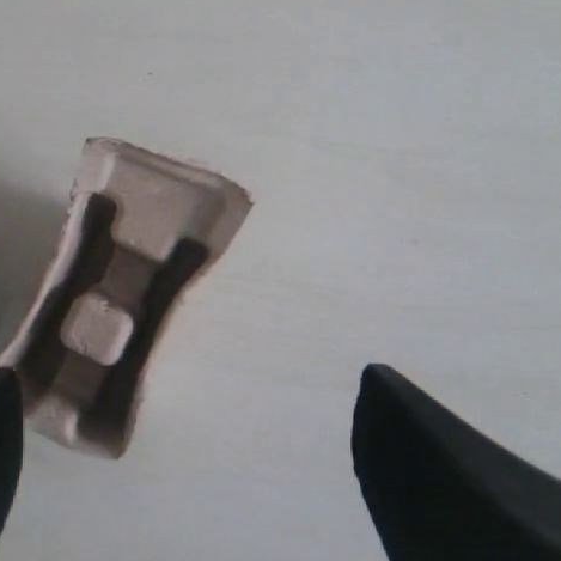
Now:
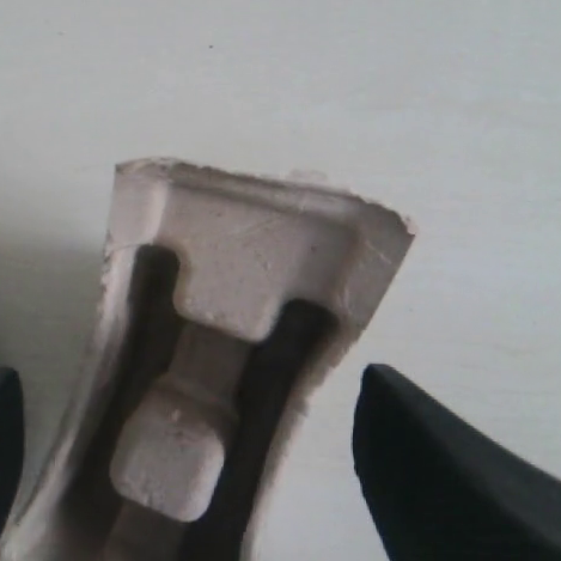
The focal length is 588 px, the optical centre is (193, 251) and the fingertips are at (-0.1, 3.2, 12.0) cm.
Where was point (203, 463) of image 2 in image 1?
[120, 328]
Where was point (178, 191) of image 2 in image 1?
[121, 161]
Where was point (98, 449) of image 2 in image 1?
[51, 324]
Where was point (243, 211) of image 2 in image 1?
[159, 179]
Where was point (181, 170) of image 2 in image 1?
[125, 147]
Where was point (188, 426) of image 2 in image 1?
[112, 307]
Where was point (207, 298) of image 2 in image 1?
[132, 231]
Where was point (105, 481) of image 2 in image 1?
[56, 340]
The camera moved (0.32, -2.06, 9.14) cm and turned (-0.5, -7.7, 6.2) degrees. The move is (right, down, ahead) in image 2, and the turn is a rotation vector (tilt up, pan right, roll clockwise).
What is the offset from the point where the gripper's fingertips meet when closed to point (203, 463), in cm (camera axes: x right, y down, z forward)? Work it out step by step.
In image 1: (120, 328)
Lens distortion: small
With the camera's turn undone = (120, 328) rotated by (0.5, 7.7, -6.2) degrees = (208, 325)
Shift in y = 325 - 463 = -138 px
Pixels from centre = 325 - 251 = 74 px
Depth = (focal length * move down - pixels from centre * move ahead) / shift = (588 * (-2.06) - 74 * 9.14) / (-138) = (-1211.28 - 676.36) / (-138) = -1887.64 / (-138) = 13.7 cm
Right of the camera = (x - centre x) * depth / focal length = (203 - 193) * 13.7 / 588 = 0.2 cm
Down from the camera = (y - centre y) * depth / focal length = (463 - 251) * 13.7 / 588 = 4.9 cm
Offset = (right, down, depth) - fingertips = (0.2, 4.9, 13.7) - (-0.1, 3.2, 12.0) = (0.3, 1.7, 1.7) cm
If I closed now, would that point be between the fingertips? no
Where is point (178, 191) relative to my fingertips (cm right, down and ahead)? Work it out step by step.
In image 1: (121, 161)
Lens distortion: small
With the camera's turn undone = (121, 161) rotated by (0.5, 7.7, -6.2) degrees = (191, 161)
Shift in y = 161 - 191 = -30 px
Pixels from centre = 161 - 251 = -90 px
Depth = (focal length * move down - pixels from centre * move ahead) / shift = (588 * (-2.06) - (-90) * 9.14) / (-30) = (-1211.28 - (-822.6)) / (-30) = -388.68 / (-30) = 13.0 cm
Right of the camera = (x - centre x) * depth / focal length = (178 - 193) * 13.0 / 588 = -0.3 cm
Down from the camera = (y - centre y) * depth / focal length = (191 - 251) * 13.0 / 588 = -1.3 cm
Offset = (right, down, depth) - fingertips = (-0.3, -1.3, 13.0) - (-0.1, 3.2, 12.0) = (-0.2, -4.5, 1.0) cm
If I closed now, would that point be between the fingertips? no
